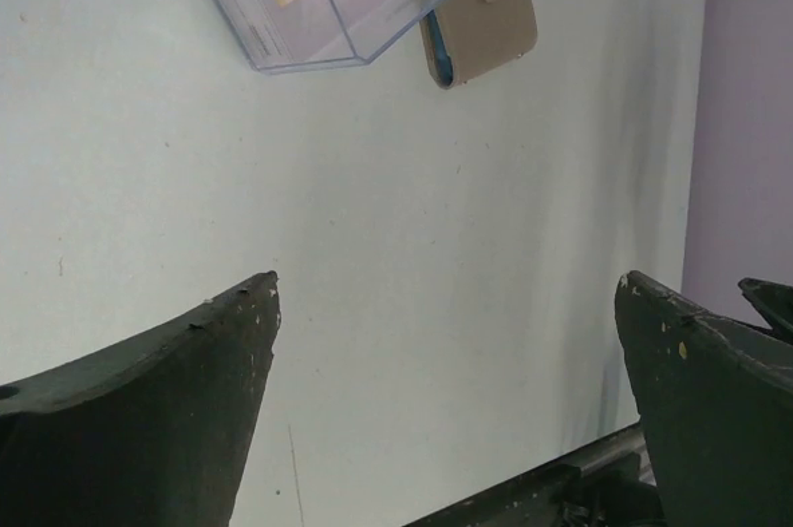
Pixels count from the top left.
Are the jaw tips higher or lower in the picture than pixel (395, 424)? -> higher
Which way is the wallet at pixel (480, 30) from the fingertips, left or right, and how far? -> 2.0 centimetres to the right
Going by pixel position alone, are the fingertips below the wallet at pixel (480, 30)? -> yes
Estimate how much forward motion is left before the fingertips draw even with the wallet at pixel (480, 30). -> roughly 22.1 centimetres
